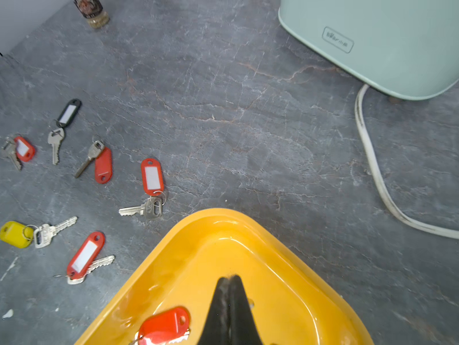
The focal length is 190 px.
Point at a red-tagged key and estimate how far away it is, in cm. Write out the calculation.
Position in the image: (164, 326)
Endpoints: (139, 329), (190, 323)
Size in pixels = sqrt((190 - 139)^2 + (329 - 323)^2) = 51 px
True size ≈ 4.9 cm
Distance from the camera = focal length * true size / size in pixels = 190 * 4.9 / 51 = 18.3 cm
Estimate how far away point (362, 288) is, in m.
0.178
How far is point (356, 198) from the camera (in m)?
0.205
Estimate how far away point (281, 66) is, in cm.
27.7
